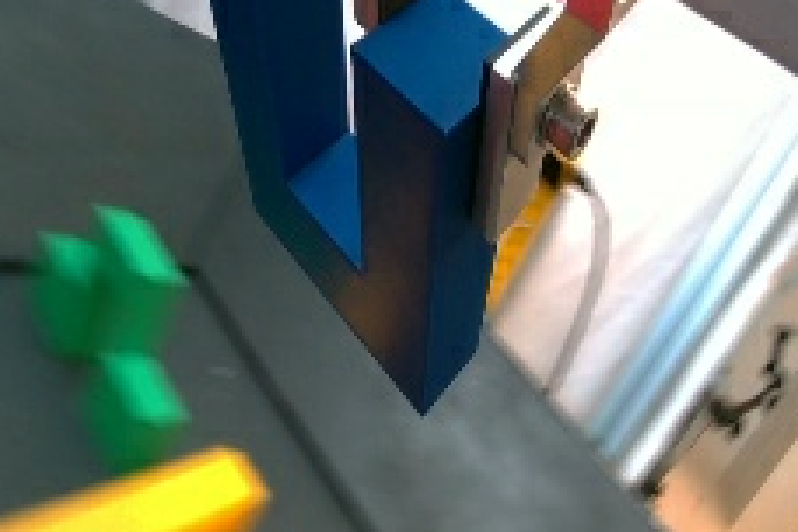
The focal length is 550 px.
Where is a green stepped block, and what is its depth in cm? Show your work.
Position in the image: (134, 414)
Endpoints: (89, 426), (173, 390)
Apparent size = √((173 - 89)² + (426 - 390)²) = 91 px
Real size ≈ 6.3 cm
Distance = focal length · real size / apparent size = 550 · 6.3 / 91 = 38.1 cm
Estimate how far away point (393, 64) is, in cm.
12.2
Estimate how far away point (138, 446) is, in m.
0.374
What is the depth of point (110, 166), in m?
0.519
